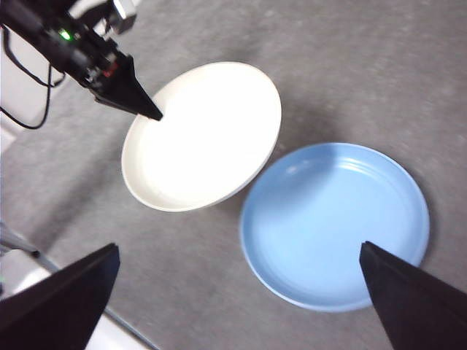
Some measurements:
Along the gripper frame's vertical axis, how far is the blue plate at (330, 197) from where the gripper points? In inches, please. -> 3.8 down
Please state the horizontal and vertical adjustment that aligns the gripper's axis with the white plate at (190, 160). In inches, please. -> 2.3 to the left; 2.1 down
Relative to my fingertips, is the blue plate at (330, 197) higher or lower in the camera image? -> higher
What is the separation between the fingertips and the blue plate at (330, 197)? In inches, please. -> 11.5
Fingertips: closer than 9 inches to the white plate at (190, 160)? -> no
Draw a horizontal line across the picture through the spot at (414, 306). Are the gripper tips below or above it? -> above
